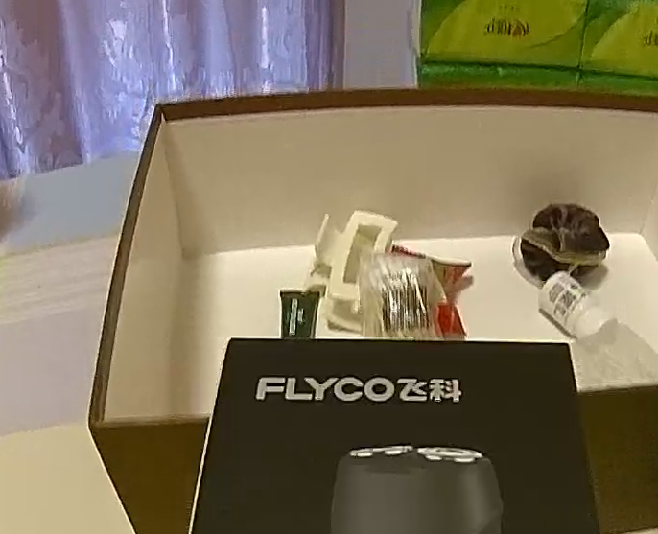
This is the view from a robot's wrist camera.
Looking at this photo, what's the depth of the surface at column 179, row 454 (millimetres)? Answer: Maybe 238mm.
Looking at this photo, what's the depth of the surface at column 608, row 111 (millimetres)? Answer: Maybe 438mm.
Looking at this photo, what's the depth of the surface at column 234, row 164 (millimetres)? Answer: Maybe 443mm.
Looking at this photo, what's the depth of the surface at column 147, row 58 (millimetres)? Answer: Maybe 1305mm.
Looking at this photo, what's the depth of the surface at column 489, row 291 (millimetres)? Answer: Maybe 456mm.
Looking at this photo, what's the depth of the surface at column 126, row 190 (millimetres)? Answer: Maybe 554mm.
